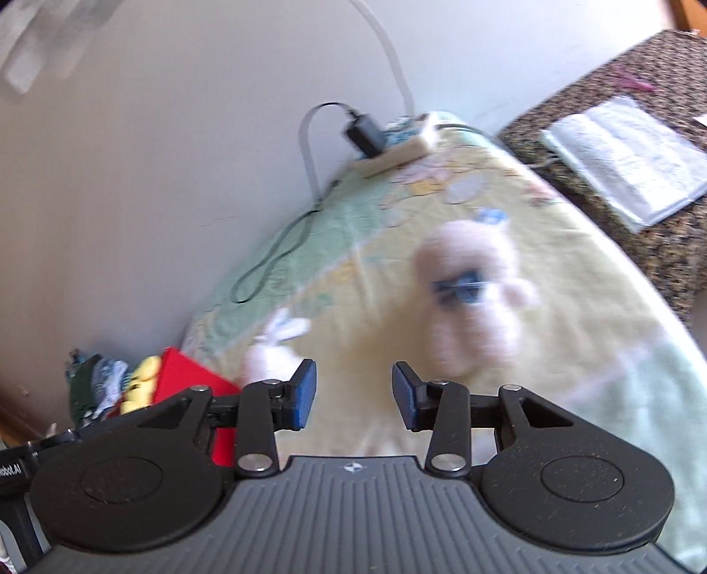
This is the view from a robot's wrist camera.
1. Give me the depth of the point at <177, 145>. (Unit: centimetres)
Maybe 55.5 cm.
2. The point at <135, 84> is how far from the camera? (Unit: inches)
That's 17.8 in.
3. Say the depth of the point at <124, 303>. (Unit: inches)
Close to 30.8 in.
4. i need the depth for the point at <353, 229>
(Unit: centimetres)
Approximately 48.9 cm.
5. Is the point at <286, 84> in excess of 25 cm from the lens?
yes
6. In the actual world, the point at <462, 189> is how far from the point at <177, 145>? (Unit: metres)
0.547 m or so.
